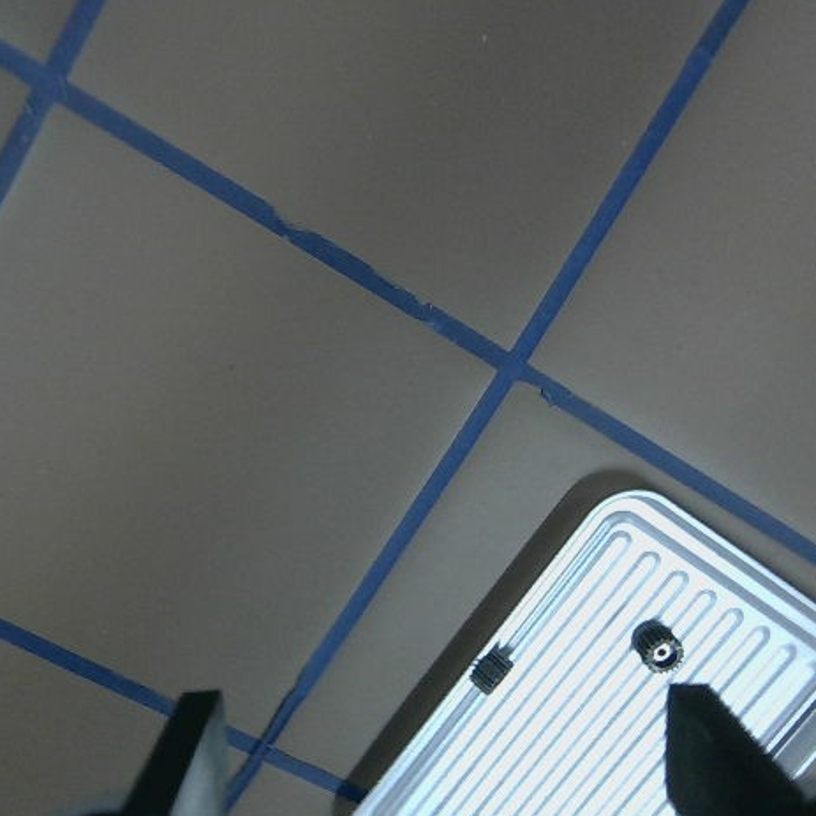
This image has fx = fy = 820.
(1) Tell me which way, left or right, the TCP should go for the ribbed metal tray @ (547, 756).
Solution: Right
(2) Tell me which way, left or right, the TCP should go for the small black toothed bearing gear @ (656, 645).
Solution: Right
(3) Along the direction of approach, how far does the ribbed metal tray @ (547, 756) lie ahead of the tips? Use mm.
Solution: Around 266 millimeters
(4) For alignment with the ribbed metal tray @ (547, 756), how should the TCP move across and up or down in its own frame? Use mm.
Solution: Right by 75 millimeters / down by 152 millimeters
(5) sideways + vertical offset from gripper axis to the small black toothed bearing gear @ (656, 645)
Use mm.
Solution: Right by 128 millimeters / down by 85 millimeters
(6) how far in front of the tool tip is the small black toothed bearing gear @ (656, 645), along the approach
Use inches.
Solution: Around 10.1 inches
